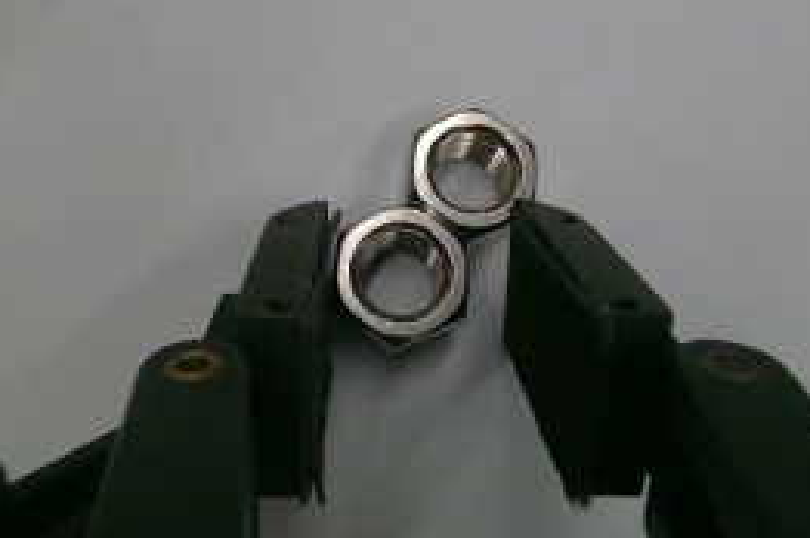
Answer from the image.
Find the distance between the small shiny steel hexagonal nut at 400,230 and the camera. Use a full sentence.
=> The camera sees the small shiny steel hexagonal nut at 400,230 at a depth of 11.0 cm.
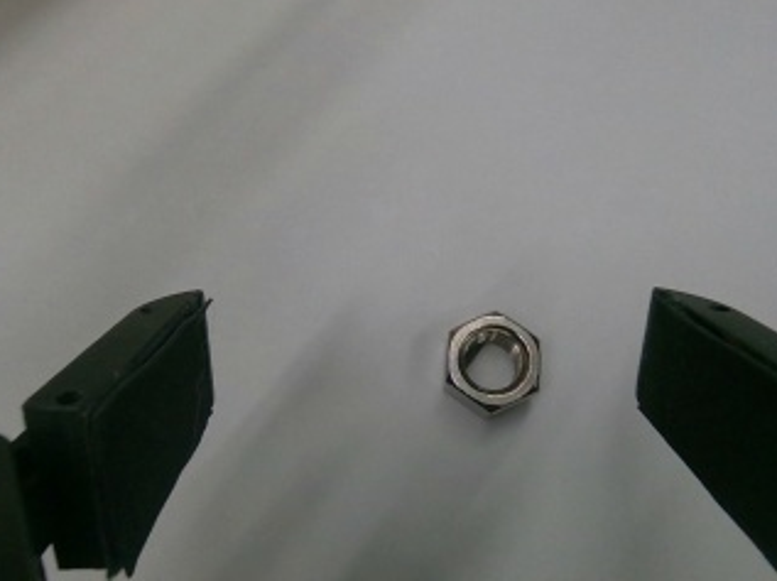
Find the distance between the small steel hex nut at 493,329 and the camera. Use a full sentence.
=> The camera sees the small steel hex nut at 493,329 at a depth of 12.6 cm.
